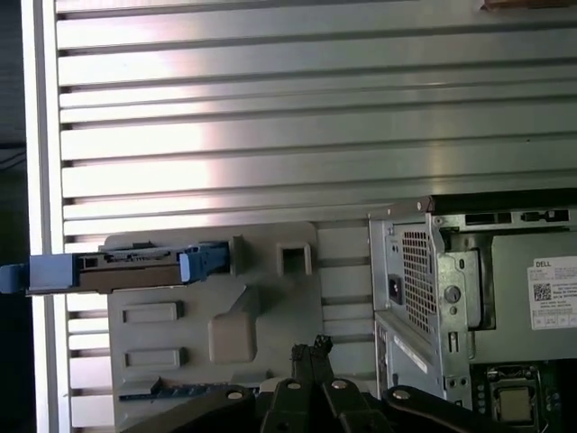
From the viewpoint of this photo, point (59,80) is 0.378 metres away.
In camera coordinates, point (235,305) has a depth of 0.269 metres.
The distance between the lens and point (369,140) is 0.373 metres.
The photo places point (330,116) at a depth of 0.374 metres.
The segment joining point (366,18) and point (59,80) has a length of 0.335 metres.
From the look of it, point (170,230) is 0.369 metres from the camera.
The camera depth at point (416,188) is 0.372 metres.
